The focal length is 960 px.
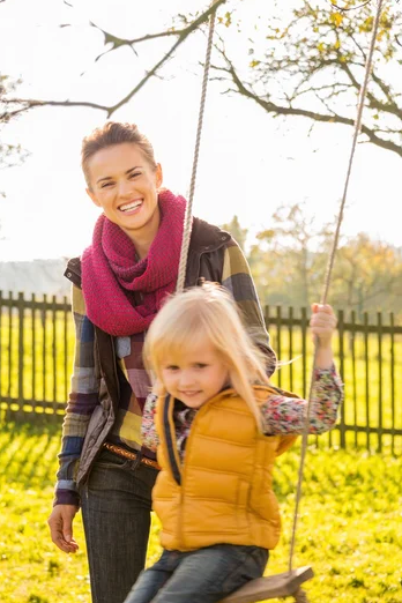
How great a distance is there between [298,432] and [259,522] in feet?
0.78

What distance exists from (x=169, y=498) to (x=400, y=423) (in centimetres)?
1145

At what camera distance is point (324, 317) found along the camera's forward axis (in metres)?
2.20

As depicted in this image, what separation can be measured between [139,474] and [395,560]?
4069 millimetres

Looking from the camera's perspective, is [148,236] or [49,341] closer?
[148,236]

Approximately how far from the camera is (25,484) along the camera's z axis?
863cm

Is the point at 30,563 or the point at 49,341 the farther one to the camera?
the point at 49,341

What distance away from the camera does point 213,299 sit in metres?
2.29

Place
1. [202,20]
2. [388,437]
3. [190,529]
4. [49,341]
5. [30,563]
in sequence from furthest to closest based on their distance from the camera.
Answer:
[49,341] > [388,437] > [30,563] > [202,20] > [190,529]

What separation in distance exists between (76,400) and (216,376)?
670mm

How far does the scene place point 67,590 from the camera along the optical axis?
5.52m

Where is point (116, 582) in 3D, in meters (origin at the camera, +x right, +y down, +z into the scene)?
(-0.23, 0.77, 2.61)

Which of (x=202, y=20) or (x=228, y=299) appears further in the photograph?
(x=202, y=20)

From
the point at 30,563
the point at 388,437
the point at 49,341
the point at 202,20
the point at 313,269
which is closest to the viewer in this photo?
the point at 202,20

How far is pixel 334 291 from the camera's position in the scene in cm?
4502

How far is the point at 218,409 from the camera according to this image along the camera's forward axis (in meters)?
2.23

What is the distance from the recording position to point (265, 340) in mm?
2559

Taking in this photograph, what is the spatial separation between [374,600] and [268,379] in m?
3.54

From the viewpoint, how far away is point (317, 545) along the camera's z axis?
657cm

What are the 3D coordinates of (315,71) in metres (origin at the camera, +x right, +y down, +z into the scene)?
(0.70, -1.40, 5.85)

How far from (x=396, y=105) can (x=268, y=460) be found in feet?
12.5

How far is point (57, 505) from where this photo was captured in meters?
2.77

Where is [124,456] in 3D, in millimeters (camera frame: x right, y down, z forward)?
(-207, 419, 2579)
